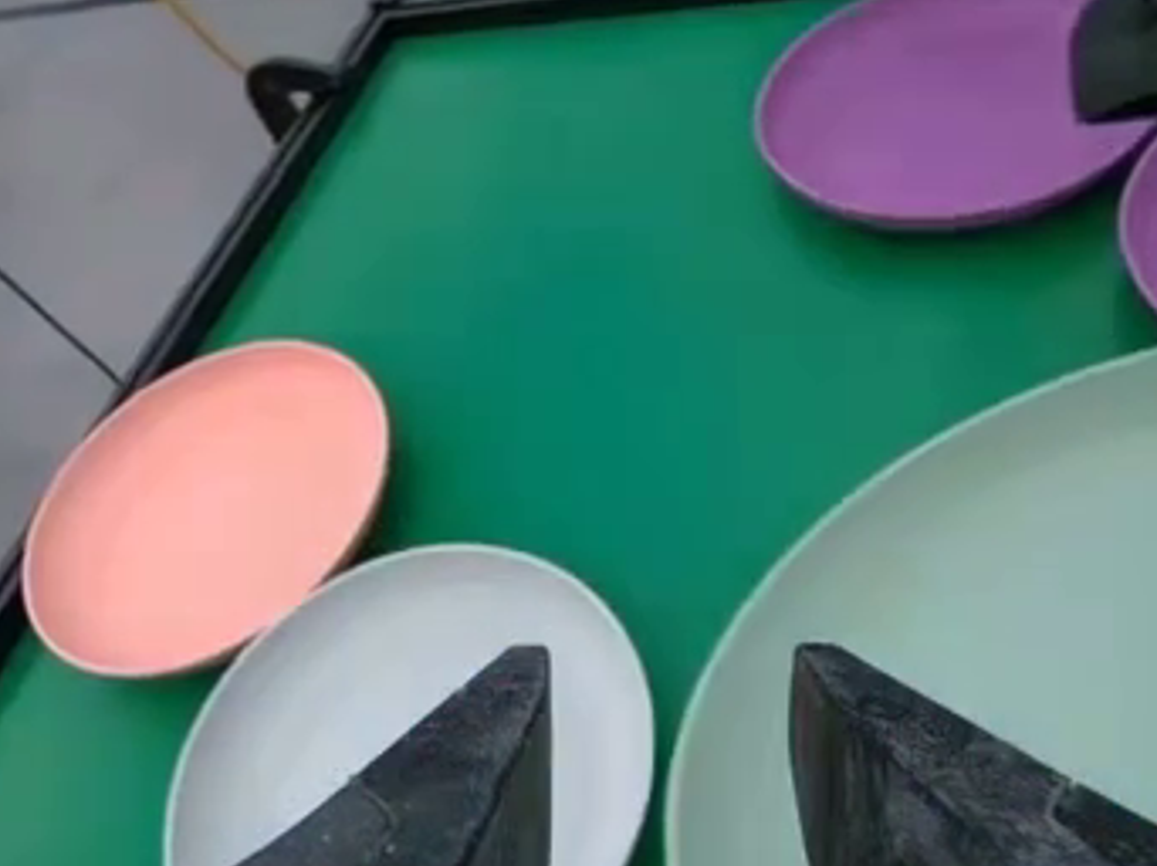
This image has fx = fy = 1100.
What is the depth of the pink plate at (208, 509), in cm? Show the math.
Physical size ≈ 19.6 cm
Opposite edges: (60, 655), (351, 363)
Size in pixels = √((351 − 60)² + (655 − 363)²) = 412 px
Depth = focal length × physical size / size in pixels = 1100 × 19.6 / 412 = 52.3 cm
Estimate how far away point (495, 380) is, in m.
0.56
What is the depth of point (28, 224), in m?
2.57
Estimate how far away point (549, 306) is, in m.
0.58
